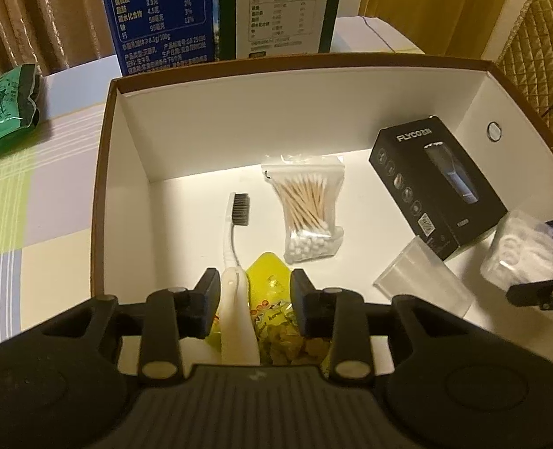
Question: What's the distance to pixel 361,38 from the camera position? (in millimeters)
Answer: 458 mm

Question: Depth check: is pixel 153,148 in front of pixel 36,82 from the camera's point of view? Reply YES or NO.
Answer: YES

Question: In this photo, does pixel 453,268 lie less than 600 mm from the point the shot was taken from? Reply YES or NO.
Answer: YES

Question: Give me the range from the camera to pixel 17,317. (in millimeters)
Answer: 210 mm

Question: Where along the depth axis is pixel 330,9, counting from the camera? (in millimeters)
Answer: 277 mm

